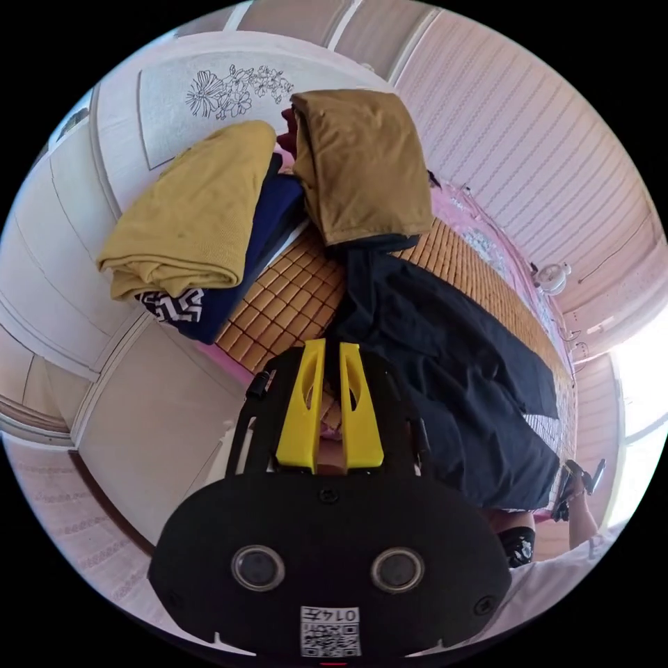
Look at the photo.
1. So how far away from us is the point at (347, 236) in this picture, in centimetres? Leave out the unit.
31.3
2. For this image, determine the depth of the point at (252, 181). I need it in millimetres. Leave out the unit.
188
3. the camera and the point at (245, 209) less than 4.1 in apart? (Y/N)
N
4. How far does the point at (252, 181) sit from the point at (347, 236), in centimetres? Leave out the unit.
18.0
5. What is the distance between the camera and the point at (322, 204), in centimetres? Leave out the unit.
27.3
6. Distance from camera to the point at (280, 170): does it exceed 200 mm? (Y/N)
Y
